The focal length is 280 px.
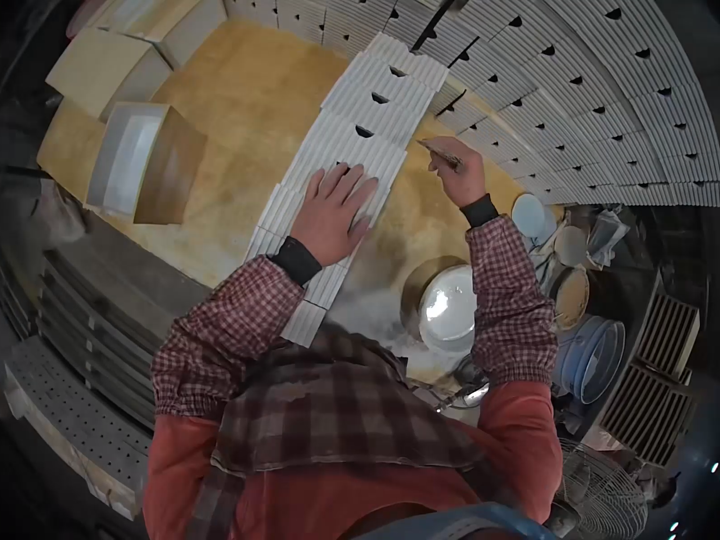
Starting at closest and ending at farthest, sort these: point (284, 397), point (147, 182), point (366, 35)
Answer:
1. point (284, 397)
2. point (147, 182)
3. point (366, 35)

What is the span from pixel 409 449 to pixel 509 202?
0.711 m

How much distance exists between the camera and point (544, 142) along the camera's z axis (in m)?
0.411

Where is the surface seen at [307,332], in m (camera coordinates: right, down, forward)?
(-0.074, 0.088, 0.378)

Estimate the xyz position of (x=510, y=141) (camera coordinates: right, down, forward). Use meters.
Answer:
(0.318, -0.270, 0.475)

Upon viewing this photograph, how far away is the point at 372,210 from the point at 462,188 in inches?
4.85

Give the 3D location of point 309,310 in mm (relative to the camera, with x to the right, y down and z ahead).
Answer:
(-69, 56, 375)

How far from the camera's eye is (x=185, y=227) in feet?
1.610

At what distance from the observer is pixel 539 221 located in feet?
2.038

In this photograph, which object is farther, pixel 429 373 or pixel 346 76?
pixel 429 373

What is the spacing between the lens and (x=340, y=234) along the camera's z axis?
339 mm

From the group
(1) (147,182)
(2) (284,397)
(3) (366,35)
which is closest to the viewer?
(2) (284,397)

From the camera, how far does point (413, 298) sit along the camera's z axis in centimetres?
59.8

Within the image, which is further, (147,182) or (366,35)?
(366,35)

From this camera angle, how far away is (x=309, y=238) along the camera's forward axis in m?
0.330

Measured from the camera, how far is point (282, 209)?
35.4 centimetres

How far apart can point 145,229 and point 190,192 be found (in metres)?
0.131

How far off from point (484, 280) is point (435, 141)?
0.195 m

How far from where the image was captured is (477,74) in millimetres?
367

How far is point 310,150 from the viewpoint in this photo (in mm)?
349

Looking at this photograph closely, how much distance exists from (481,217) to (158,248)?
612mm

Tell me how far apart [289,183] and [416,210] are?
12.78 inches

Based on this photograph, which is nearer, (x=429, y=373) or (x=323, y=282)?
(x=323, y=282)
